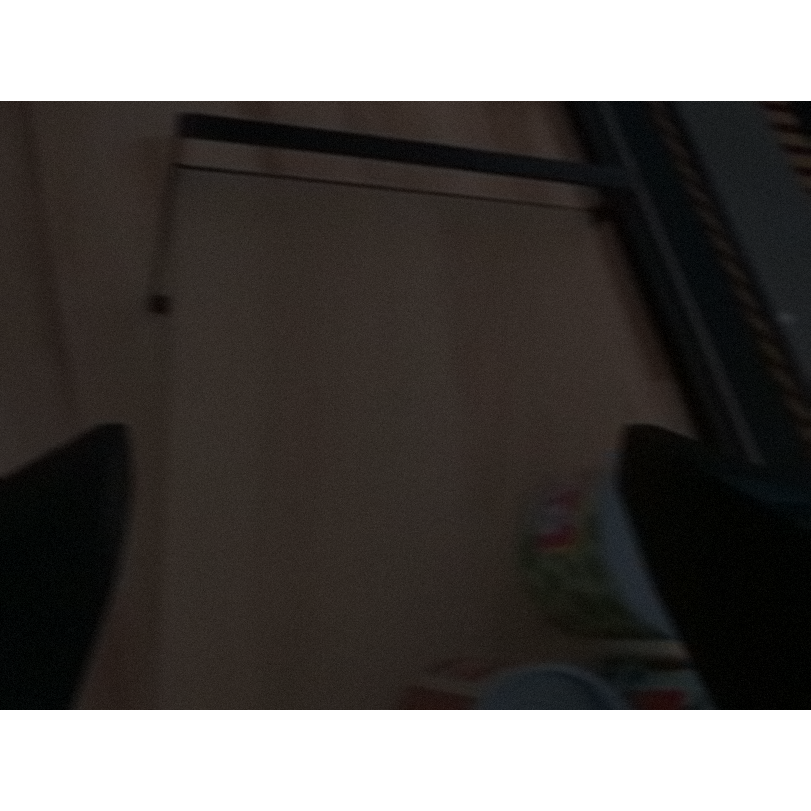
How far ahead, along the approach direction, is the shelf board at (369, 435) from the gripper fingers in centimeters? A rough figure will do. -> 17 cm.
